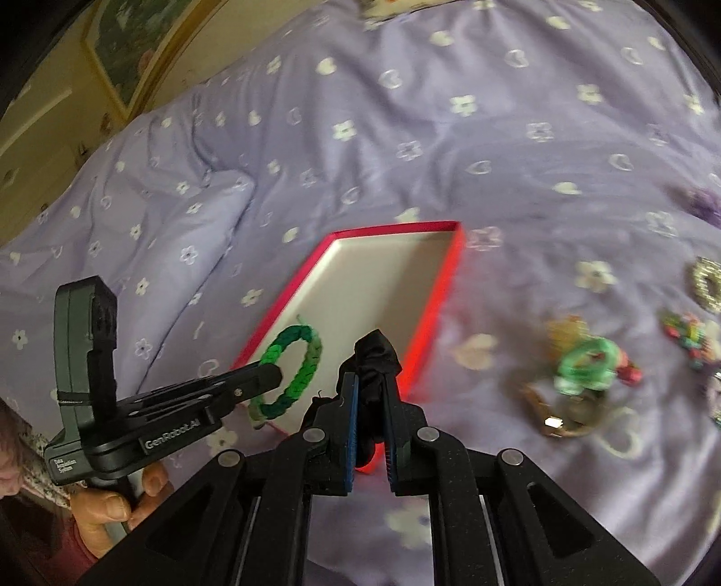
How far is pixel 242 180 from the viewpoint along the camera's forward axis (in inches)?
25.83

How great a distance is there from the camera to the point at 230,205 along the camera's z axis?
24.96 inches

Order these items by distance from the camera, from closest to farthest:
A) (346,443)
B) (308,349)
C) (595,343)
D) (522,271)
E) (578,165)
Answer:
(346,443), (595,343), (308,349), (522,271), (578,165)

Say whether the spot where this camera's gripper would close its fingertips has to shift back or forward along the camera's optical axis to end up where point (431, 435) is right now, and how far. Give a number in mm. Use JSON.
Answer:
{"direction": "back", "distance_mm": 56}

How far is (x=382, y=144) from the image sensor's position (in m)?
0.460

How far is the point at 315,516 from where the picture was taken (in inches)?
5.99

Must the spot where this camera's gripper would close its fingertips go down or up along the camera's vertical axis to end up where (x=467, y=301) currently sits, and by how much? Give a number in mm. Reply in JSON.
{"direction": "up", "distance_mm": 44}

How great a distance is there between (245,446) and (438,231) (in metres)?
0.340

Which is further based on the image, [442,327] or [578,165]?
[578,165]

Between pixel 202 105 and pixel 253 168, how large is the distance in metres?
0.321

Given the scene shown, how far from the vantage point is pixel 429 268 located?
12.42 inches

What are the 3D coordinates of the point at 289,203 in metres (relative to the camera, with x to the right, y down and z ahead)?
(-0.176, -0.241, 0.584)

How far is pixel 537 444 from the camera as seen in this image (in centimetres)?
14.2

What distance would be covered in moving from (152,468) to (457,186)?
0.470 m

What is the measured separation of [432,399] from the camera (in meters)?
0.206

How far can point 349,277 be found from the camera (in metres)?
0.375

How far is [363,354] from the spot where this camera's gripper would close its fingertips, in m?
0.015

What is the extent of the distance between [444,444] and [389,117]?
1.747ft

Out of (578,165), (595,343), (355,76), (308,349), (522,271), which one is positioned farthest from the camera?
(355,76)

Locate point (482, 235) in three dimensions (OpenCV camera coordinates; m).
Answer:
(0.141, -0.089, 0.307)

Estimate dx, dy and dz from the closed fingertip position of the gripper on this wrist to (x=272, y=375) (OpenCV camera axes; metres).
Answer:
(-0.069, 0.011, 0.060)

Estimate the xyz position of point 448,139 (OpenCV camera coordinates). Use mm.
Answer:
(146, -301, 411)

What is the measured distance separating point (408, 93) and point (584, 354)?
486 millimetres

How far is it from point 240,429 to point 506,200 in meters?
0.432

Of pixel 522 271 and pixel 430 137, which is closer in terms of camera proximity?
pixel 522 271

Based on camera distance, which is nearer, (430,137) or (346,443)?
(346,443)

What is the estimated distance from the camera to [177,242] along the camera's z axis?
1.781 feet
